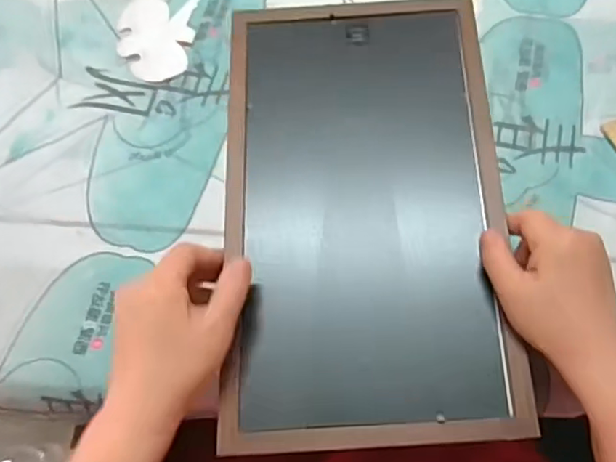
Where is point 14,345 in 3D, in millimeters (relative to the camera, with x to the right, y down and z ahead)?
(-220, 87, 451)

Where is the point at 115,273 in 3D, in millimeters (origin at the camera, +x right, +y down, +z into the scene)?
(-148, 34, 458)

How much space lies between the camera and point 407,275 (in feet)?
1.258

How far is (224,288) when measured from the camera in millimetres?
362

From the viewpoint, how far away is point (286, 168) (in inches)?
16.89

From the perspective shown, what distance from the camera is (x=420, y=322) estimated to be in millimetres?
369

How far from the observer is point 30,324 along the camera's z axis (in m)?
0.455

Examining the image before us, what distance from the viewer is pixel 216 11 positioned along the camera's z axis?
21.73 inches

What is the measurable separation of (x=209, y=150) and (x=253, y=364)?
20.1 centimetres

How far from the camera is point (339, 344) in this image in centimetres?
36.9

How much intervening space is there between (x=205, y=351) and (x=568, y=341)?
21.9 cm

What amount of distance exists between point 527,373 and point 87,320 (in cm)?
32.5

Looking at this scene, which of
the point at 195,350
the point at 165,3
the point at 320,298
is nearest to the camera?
the point at 195,350

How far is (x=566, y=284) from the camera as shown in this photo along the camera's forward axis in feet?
1.076

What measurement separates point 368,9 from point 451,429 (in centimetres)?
33.9

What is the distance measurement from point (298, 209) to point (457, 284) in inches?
4.96

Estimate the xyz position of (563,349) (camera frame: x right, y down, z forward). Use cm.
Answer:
(15.6, 7.2, 32.8)

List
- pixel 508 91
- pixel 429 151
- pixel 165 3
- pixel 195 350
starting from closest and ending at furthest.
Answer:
pixel 195 350 < pixel 429 151 < pixel 508 91 < pixel 165 3

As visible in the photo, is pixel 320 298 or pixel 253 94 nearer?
pixel 320 298

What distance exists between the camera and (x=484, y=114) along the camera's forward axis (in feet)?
1.390

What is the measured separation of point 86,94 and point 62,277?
17.2cm

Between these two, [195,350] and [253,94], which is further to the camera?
[253,94]

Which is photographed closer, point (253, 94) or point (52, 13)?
point (253, 94)
